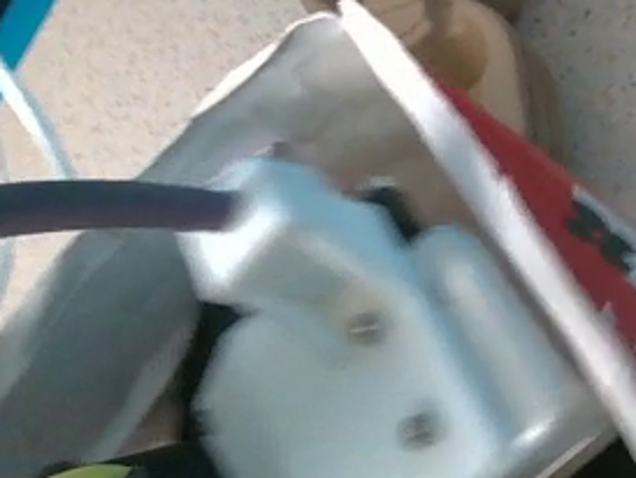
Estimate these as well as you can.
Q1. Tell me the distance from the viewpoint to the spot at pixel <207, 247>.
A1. The spot at pixel <207, 247> sits about 5.8 in away.

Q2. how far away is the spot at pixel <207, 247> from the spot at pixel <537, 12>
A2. Roughly 13.8 in.

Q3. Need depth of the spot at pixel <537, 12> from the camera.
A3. It's 17.8 in away.

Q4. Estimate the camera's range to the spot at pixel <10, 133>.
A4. It's 28.3 in away.

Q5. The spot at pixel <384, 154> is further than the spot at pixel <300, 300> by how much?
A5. My estimate is 1.6 in.

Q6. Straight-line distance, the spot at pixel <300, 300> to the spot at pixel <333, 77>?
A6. Looks like 2.0 in.

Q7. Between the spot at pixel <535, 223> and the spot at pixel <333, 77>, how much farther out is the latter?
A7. 1.4 in.

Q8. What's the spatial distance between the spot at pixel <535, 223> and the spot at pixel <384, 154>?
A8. Close to 2.1 in.

